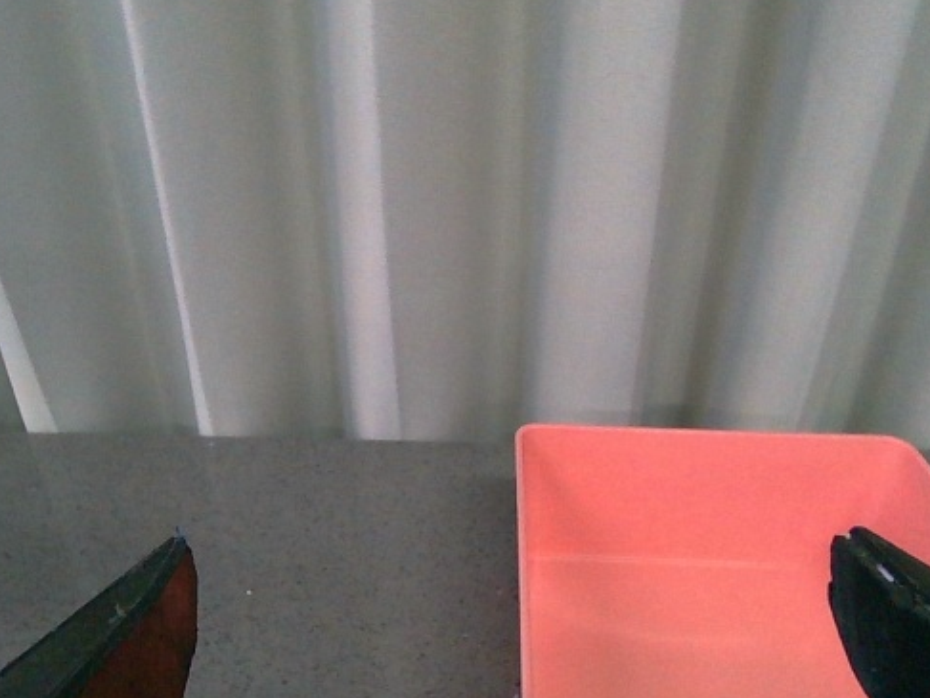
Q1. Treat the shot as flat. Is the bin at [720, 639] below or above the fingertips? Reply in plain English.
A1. The bin at [720, 639] appears below the fingertips in the shot.

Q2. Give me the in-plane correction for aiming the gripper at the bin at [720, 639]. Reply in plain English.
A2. Shift 6.4 inches right and 11.6 inches down.

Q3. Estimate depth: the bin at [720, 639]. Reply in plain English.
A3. Somewhere near 18.0 inches.

